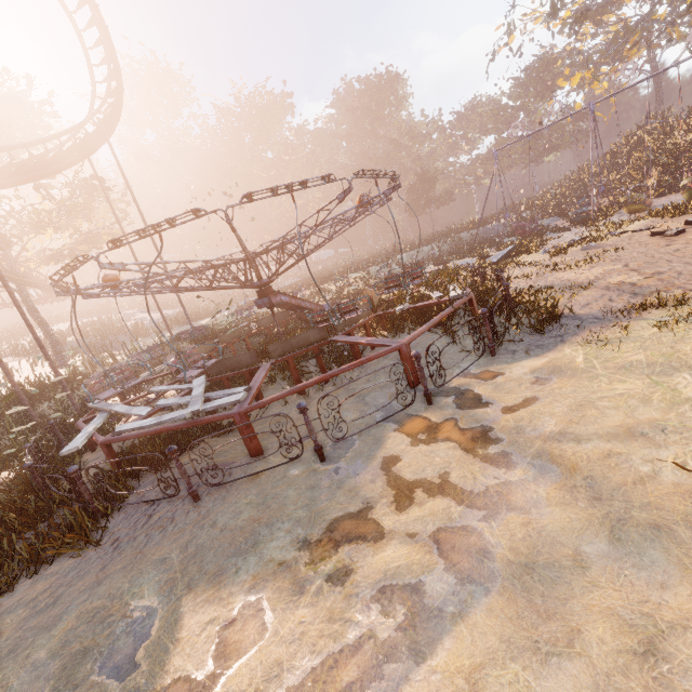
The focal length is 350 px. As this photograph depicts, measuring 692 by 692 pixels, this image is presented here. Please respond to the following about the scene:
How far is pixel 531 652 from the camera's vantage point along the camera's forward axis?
2.21 meters

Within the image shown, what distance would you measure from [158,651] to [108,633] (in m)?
0.80

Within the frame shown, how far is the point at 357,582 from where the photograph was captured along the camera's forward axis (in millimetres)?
3125

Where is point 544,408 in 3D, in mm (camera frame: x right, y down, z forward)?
(2648, 830, 4617)

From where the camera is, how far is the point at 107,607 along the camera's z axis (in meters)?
3.80

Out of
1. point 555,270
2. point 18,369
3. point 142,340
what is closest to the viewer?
point 555,270

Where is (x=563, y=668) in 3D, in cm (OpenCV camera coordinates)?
(132, 196, 210)

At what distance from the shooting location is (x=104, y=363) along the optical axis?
2238 cm

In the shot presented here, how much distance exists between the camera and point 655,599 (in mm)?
2281

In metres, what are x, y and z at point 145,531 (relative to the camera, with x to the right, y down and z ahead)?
(-2.86, 2.64, 4.93)

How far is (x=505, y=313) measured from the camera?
779 cm

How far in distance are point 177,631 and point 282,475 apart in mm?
2211

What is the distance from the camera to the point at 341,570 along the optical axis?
3307mm

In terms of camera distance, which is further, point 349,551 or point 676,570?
point 349,551

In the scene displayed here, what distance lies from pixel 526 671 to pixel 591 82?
4106 centimetres

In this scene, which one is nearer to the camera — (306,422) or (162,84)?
(306,422)

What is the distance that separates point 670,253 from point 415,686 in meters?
11.7

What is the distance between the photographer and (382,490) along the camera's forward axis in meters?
4.21

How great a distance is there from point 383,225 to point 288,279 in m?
24.7

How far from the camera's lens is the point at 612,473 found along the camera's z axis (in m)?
3.28

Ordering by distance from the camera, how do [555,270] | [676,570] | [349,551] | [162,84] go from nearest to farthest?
1. [676,570]
2. [349,551]
3. [555,270]
4. [162,84]

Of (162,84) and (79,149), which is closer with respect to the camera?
(79,149)

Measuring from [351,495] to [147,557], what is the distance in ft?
8.96
